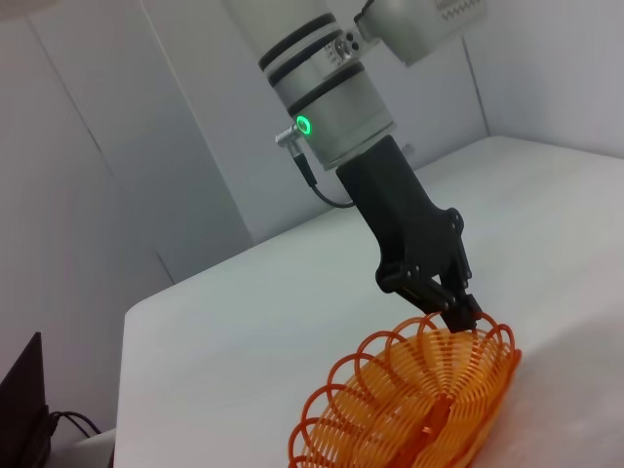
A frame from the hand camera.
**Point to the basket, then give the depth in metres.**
<409, 414>, 0.405 m

